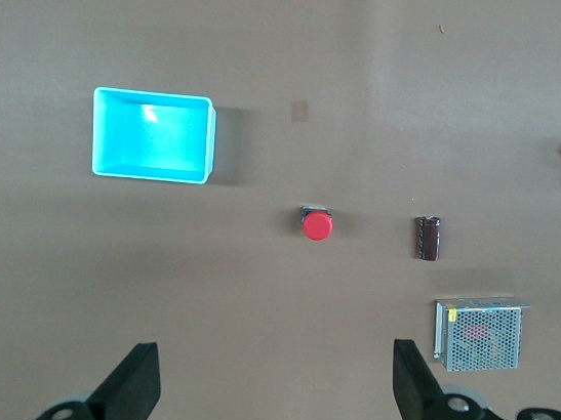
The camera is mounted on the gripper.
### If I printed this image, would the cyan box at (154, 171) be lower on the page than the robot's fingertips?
No.

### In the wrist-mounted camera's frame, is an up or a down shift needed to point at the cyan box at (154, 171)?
Go up to aim at the cyan box at (154, 171).

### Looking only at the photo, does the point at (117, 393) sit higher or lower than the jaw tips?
The point at (117, 393) is lower in the photo.

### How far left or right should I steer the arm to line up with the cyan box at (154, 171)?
About 0.194m to the left.

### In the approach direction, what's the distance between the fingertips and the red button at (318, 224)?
Roughly 0.352m.

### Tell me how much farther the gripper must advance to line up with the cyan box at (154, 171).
0.385m from the fingertips.

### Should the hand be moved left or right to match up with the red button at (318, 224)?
From what I can see, right.

